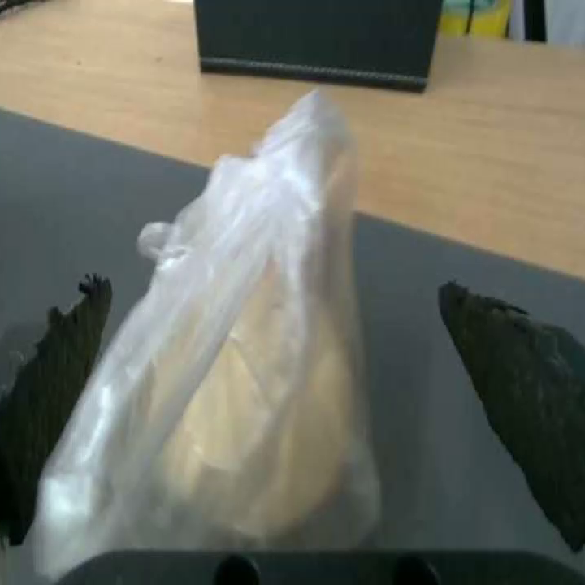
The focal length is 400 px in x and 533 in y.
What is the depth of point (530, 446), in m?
0.089
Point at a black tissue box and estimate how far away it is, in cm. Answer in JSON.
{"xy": [348, 41], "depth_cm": 32.6}
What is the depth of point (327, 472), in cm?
14.0
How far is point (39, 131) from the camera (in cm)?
32.1
